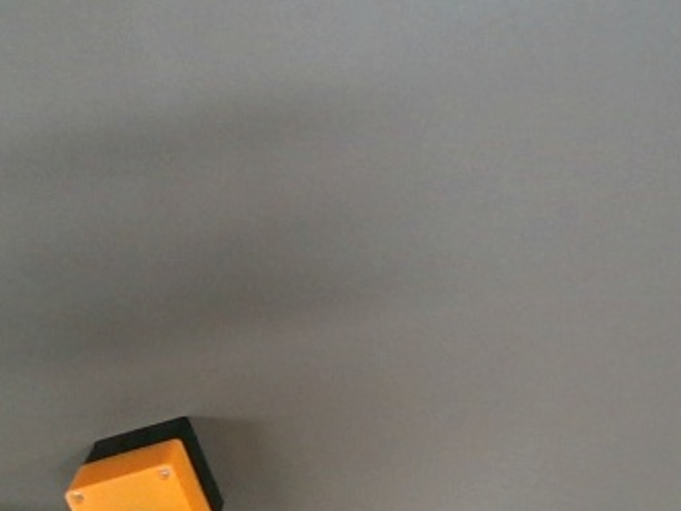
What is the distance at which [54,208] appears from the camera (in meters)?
0.515

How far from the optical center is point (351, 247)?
521 millimetres

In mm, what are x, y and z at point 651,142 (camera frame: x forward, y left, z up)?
(500, -200, 73)

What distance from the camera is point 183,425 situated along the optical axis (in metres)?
0.553

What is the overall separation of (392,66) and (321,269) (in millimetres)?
139

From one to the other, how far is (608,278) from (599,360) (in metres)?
0.060

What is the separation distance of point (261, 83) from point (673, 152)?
267 millimetres

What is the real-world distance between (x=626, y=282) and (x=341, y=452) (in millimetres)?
232

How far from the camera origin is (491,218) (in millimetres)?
515

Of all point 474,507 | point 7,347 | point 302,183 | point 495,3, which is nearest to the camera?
point 495,3

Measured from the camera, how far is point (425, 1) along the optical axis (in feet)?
1.562

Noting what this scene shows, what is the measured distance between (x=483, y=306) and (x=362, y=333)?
8.4cm

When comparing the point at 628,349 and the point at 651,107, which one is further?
the point at 628,349

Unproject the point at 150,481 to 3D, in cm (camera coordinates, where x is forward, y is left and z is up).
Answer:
(50.2, 11.8, -14.1)

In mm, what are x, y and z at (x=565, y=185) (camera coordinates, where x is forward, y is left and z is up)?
(509, -146, 45)

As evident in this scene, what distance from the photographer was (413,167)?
50.5cm

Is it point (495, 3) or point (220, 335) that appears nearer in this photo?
point (495, 3)

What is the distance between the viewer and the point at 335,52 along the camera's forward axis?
19.09 inches

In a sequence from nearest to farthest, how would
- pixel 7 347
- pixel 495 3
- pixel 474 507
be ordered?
pixel 495 3 → pixel 7 347 → pixel 474 507

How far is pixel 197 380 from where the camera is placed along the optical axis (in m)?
0.550

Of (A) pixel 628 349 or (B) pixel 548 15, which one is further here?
(A) pixel 628 349

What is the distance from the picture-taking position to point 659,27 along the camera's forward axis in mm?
479

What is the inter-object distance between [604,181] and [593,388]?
14.9 centimetres
